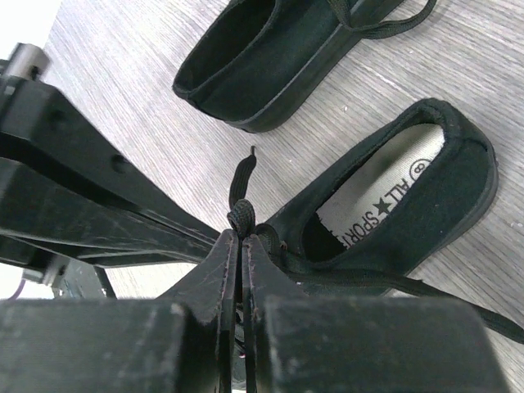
Prompt: If a card slides sideways across the lens and the knot at pixel <241, 214> is still visible after the pale insole at pixel <362, 202> is hidden, which side did the card come from, left or right?
Response: right

Prompt: Is it false that the knot at pixel <241, 214> is closer to the camera than the pale insole at pixel <362, 202>?
Response: no

Prompt: If the photo is rotated 180 degrees, on which side of the shoe at pixel <273, 44> does the pale insole at pixel <362, 202> appear, right or left?
Response: left

Prompt: If rows were numbered upward starting from the bottom edge, which of the knot at pixel <241, 214> or the shoe at pixel <273, 44> would be in a lower-numbered row?
Response: the knot

